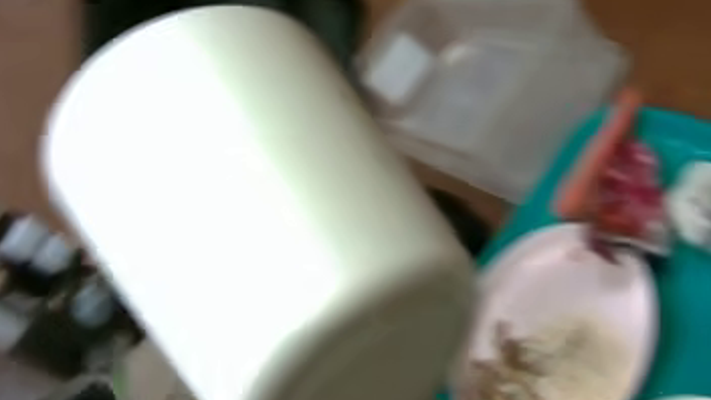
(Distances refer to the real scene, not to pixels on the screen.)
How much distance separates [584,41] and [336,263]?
52.6 centimetres

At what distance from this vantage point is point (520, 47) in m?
0.76

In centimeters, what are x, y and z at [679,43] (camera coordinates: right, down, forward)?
(29.9, -14.4, 56.8)

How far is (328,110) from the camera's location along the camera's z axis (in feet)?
0.45

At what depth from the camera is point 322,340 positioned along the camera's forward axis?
116 mm

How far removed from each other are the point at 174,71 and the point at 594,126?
20.19 inches

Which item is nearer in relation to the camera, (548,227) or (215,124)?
(215,124)

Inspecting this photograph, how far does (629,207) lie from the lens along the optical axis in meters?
0.49

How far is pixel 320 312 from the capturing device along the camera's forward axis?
0.12m

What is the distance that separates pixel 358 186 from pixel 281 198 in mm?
15

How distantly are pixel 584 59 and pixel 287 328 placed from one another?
1.765ft

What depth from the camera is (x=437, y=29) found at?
2.754 feet

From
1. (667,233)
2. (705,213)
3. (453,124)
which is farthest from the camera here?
(453,124)

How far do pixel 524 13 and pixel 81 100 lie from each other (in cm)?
61.6

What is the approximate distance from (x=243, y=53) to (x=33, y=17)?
88.1cm

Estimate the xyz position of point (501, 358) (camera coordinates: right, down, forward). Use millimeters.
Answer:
(117, 126, 515)

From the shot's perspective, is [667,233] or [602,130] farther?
[602,130]

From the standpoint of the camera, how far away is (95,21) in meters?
0.22

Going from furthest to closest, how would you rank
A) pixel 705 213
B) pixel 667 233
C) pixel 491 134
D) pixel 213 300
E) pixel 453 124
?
pixel 453 124
pixel 491 134
pixel 667 233
pixel 705 213
pixel 213 300

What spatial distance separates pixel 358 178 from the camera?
13.0 centimetres

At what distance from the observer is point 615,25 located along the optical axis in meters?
0.66

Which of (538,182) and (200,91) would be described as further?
(538,182)

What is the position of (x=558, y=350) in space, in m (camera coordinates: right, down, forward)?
(0.153, 0.113, 0.481)
